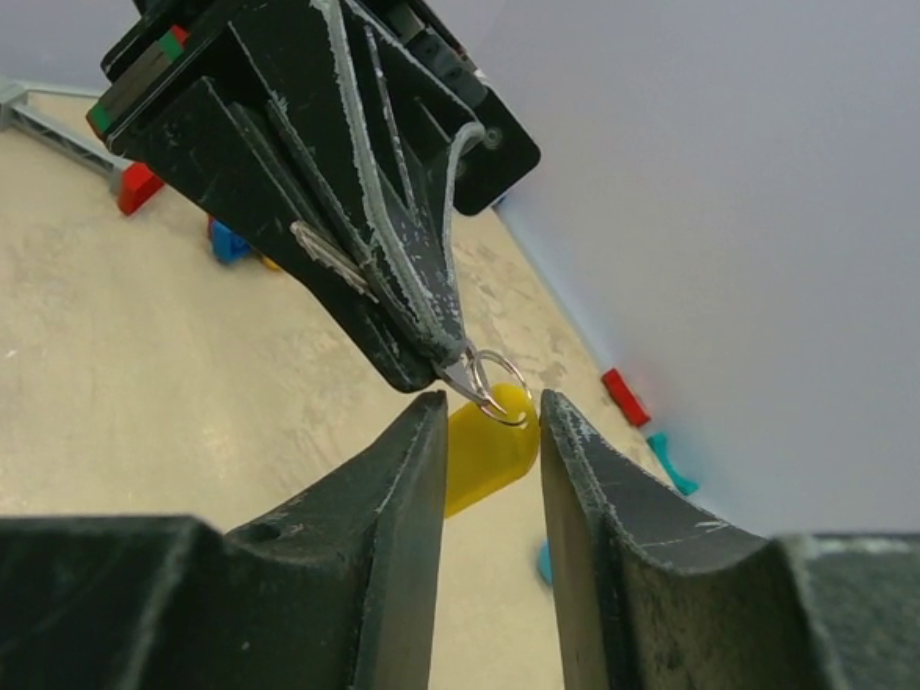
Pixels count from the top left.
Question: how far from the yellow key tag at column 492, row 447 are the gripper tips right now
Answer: It measures 4 mm.

